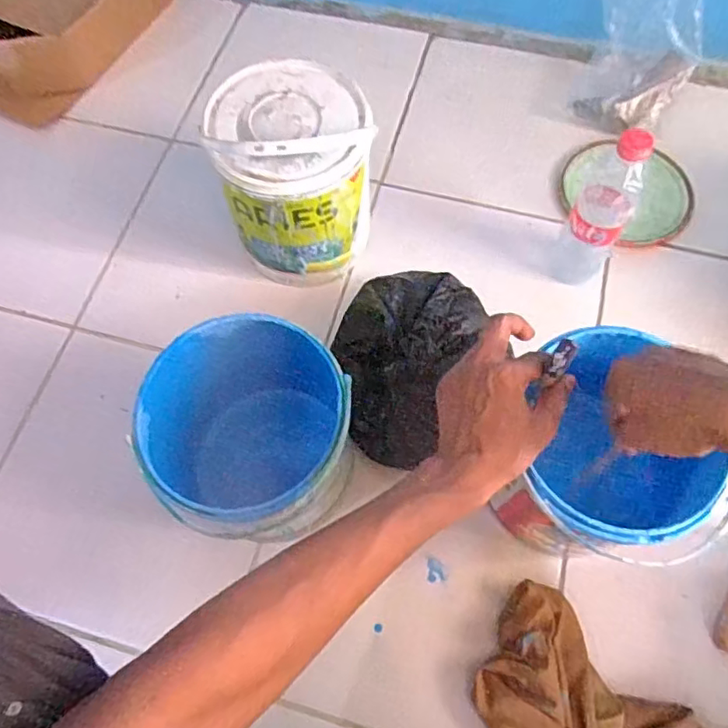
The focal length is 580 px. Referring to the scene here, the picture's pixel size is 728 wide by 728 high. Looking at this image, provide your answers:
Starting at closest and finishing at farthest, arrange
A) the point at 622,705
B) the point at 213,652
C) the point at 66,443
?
1. the point at 213,652
2. the point at 622,705
3. the point at 66,443

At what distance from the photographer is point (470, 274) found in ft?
2.42

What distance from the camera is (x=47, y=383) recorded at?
2.214 ft

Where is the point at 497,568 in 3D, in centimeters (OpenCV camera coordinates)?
(13.7, 21.0, 59.5)

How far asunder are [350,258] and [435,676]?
47.1 centimetres

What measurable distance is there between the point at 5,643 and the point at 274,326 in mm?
304

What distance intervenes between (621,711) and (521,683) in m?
0.09

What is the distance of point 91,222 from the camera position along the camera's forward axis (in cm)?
76.8

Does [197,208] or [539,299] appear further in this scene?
[197,208]

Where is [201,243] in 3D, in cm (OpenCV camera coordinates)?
(-24.1, -17.8, 86.2)

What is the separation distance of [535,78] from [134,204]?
59.4cm

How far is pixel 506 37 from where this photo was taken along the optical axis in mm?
883

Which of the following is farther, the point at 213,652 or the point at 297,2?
the point at 297,2

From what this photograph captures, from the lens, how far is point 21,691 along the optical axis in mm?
283

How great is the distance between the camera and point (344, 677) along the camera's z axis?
1.837ft

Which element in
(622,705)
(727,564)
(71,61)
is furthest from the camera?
(71,61)

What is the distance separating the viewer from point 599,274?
0.71 metres

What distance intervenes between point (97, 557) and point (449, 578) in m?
0.36

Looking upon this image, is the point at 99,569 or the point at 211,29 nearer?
the point at 99,569

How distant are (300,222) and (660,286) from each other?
0.47m

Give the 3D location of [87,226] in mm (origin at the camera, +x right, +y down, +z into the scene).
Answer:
(-364, -180, 764)

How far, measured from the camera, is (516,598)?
565 millimetres

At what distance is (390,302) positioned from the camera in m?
0.61
